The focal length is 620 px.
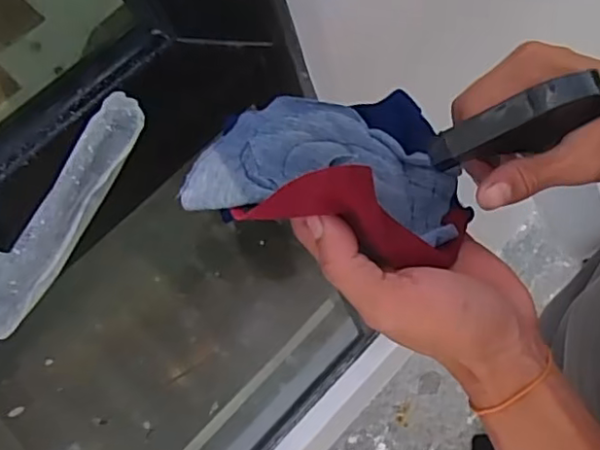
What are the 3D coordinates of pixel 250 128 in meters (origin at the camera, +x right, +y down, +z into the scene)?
(-0.024, -0.050, 0.329)

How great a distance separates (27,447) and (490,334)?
1.193 m

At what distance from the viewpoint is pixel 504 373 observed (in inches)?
10.65

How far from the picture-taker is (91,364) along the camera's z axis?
1.353 meters

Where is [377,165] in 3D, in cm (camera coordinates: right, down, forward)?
(4.4, -3.2, 33.3)

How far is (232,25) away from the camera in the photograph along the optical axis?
0.389 m

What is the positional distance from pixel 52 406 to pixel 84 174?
114.6cm

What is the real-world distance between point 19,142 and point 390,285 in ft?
0.691

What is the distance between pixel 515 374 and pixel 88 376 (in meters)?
1.223

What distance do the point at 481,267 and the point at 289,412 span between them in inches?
32.48

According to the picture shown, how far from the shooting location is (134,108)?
0.301 metres

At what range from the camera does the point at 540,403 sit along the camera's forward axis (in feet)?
0.886

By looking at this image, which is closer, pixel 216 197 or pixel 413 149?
pixel 216 197

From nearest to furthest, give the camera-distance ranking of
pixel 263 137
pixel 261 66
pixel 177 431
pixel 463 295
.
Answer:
pixel 463 295, pixel 263 137, pixel 261 66, pixel 177 431

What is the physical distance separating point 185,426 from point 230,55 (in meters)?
1.098

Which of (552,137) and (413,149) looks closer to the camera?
(552,137)

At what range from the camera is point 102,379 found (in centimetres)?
135.4

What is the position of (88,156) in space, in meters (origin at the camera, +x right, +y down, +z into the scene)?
(-0.093, -0.031, 0.296)

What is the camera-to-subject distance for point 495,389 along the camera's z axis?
0.891 feet

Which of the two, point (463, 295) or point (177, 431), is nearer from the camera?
point (463, 295)

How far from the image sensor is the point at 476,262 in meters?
0.310

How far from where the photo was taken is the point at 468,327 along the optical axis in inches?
10.38

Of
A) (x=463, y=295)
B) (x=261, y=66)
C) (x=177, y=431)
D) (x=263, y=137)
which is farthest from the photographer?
(x=177, y=431)
